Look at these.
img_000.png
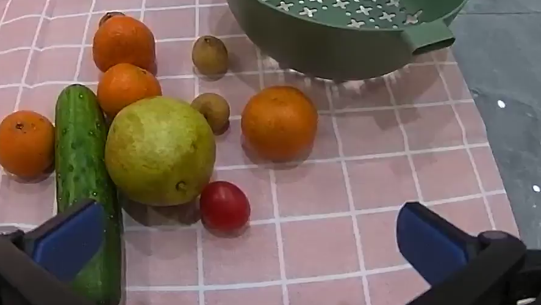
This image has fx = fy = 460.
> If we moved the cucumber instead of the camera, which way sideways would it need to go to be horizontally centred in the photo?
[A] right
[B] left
A
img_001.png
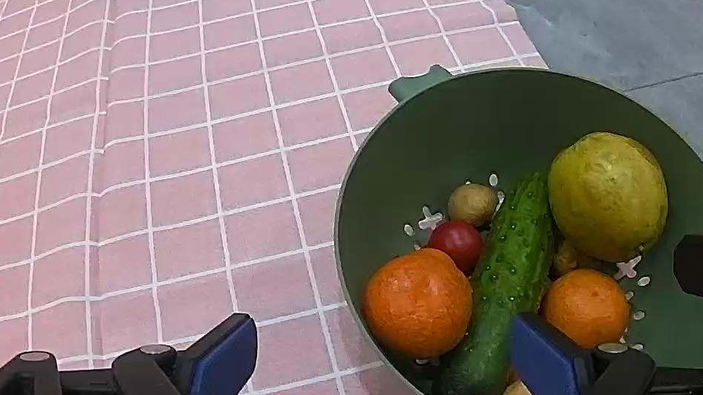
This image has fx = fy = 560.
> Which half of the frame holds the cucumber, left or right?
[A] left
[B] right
B
